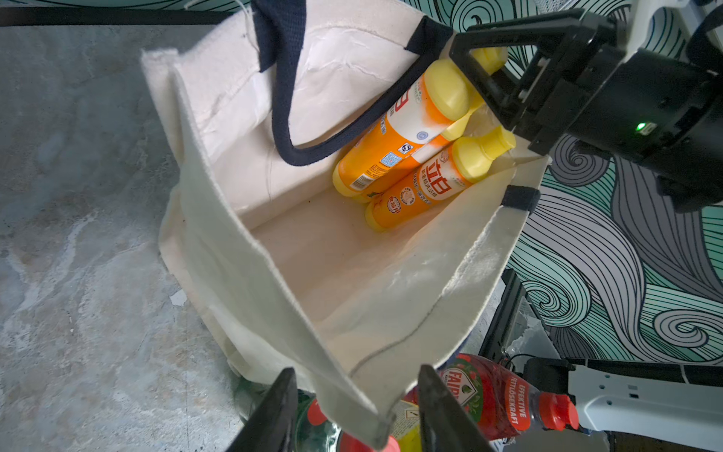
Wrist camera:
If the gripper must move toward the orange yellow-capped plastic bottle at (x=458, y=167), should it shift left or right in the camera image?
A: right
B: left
A: right
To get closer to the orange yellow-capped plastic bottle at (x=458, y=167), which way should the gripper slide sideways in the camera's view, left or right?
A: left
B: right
B: right
